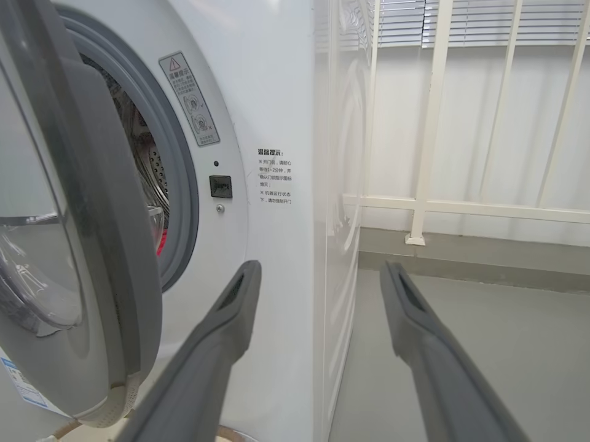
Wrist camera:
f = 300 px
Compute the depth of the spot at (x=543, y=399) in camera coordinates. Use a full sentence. The camera sees the spot at (x=543, y=399) at a depth of 53.4 cm.
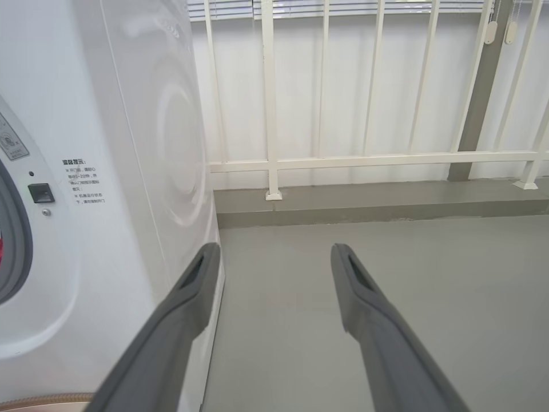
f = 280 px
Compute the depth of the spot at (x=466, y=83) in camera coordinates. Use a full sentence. The camera sees the spot at (x=466, y=83) at a depth of 107.0 cm.
